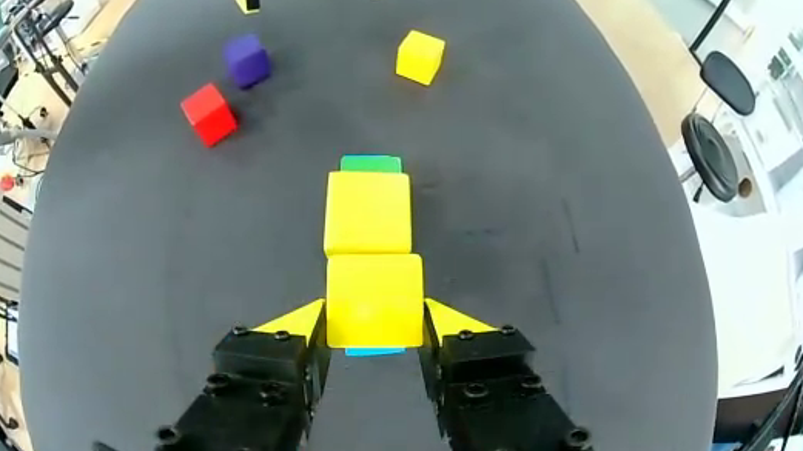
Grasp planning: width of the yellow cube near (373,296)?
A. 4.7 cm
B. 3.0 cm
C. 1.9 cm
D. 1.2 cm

B

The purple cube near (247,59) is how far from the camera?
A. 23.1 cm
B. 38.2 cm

A

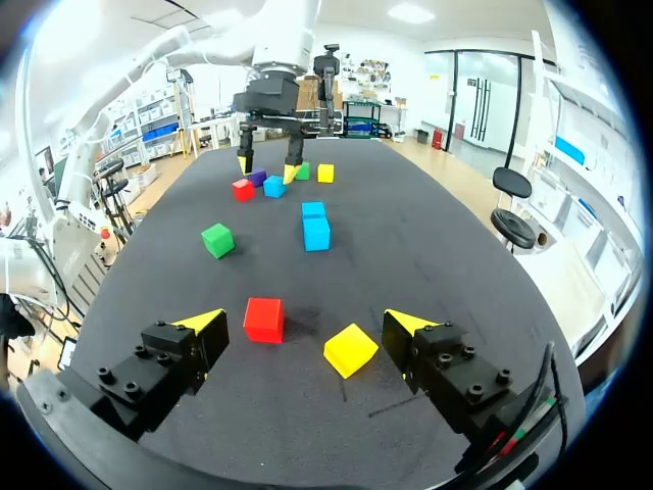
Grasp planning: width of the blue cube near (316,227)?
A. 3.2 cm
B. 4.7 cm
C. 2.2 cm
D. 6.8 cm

A

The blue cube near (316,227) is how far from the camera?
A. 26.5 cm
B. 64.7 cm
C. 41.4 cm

A

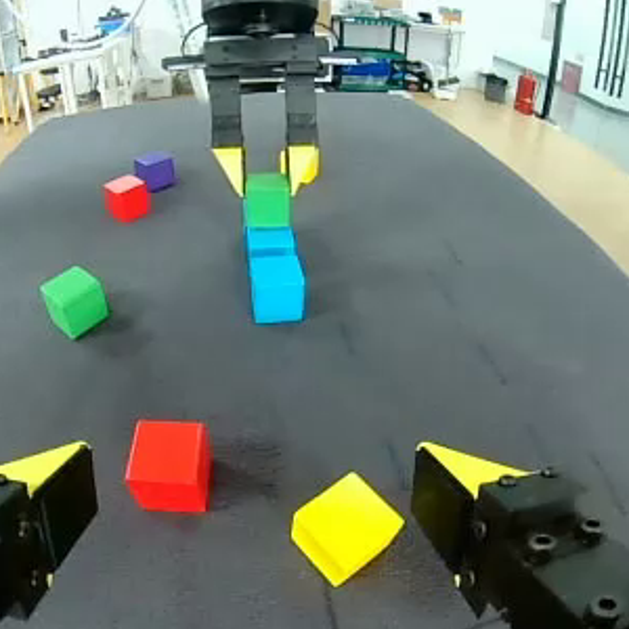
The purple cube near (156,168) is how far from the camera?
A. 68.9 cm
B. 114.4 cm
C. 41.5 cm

C

